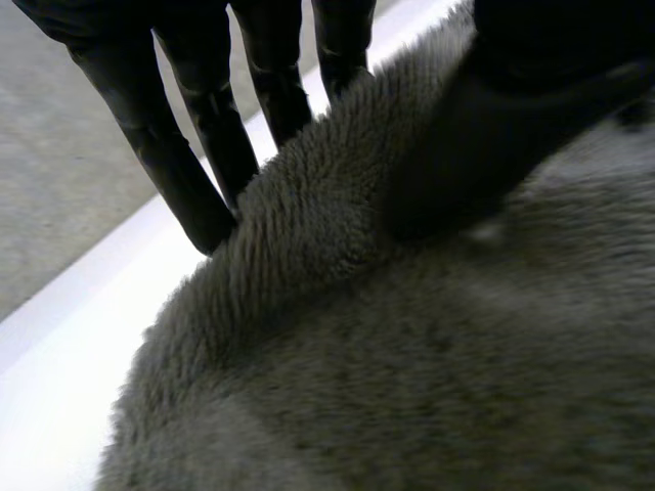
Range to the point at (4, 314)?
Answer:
I'd say 44.4 cm.
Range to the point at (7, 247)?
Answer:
I'd say 43.8 cm.
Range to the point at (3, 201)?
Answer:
I'd say 42.9 cm.
